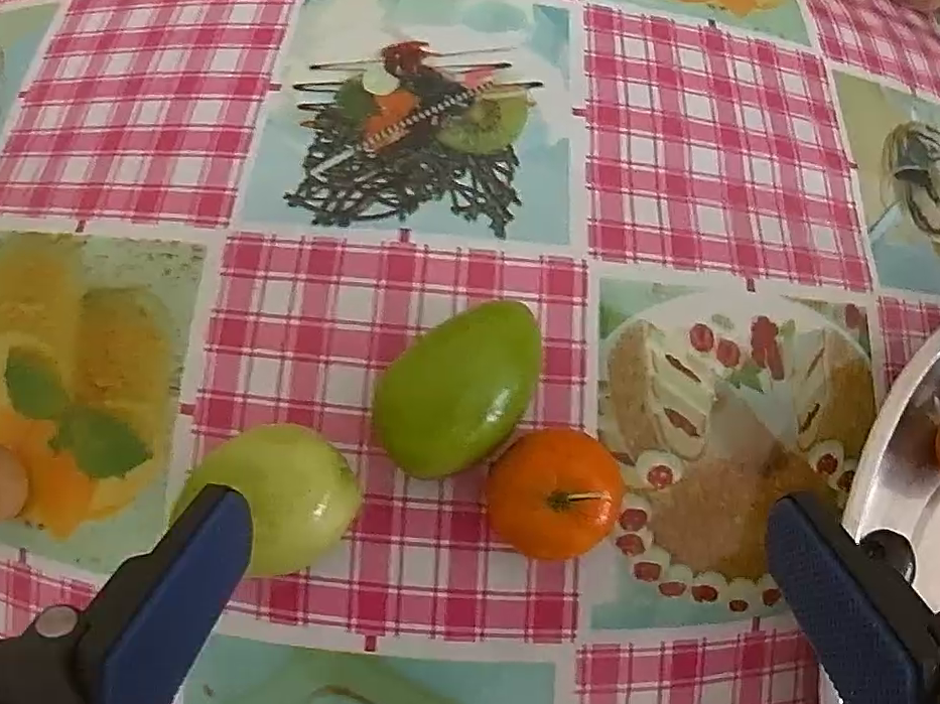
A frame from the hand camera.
Query: Based on the photo, is the loose tangerine too wide to grip with fingers that open to 8cm?
Result: no
Query: Relative to the green mango, tell me if the green apple is right or left in the image.
Result: left
Query: right or left: where does the loose tangerine have to go to get to the green apple?
Result: left
